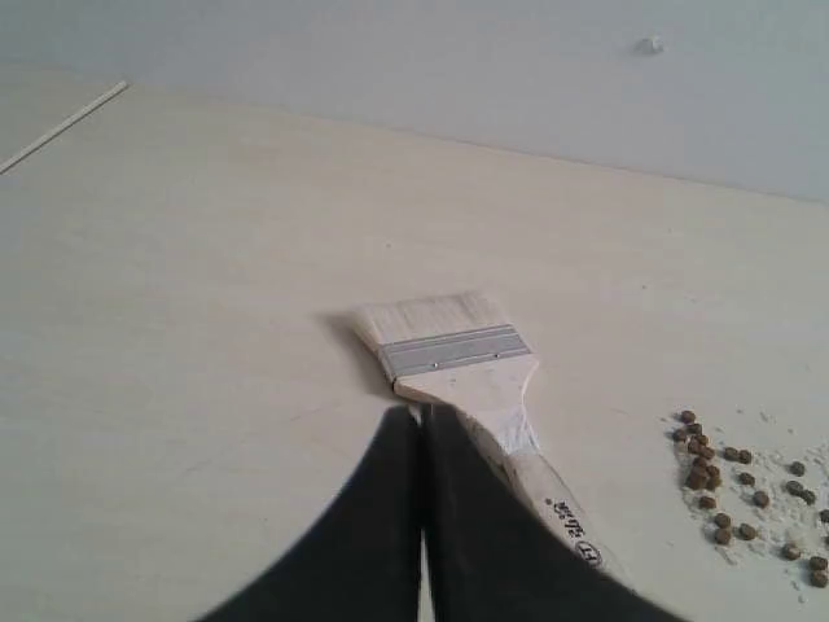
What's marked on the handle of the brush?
Dark printed characters and a logo
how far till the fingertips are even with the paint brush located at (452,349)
Around 26 cm forward.
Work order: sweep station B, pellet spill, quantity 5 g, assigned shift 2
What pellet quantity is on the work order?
The work order lists 5 g of pellets.
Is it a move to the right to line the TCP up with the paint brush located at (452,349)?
Yes.
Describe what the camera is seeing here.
A flat paint brush lies on a pale wooden surface near the dark gripper, with small brown pellets and pale grains scattered at the lower right.
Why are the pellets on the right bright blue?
They aren't blue, they're brown.
